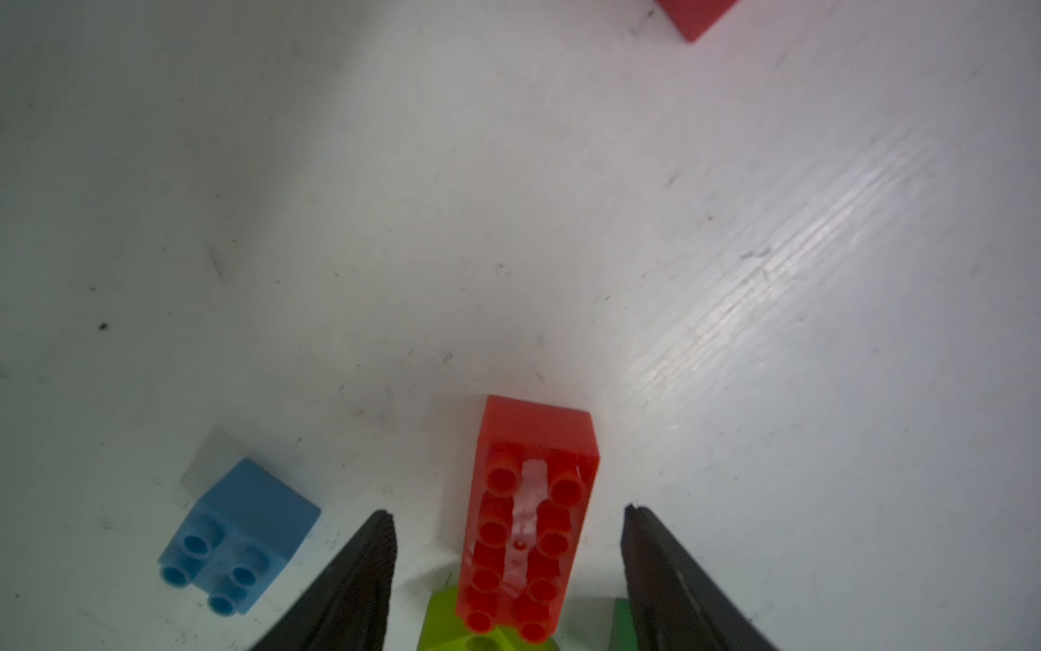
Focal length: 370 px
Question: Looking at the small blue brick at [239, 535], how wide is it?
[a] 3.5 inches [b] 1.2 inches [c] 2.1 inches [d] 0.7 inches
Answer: [b]

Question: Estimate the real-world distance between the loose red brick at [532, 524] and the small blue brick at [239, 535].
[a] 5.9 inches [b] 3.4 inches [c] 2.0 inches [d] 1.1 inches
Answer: [b]

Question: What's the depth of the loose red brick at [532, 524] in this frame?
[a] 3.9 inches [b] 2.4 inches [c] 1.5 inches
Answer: [a]

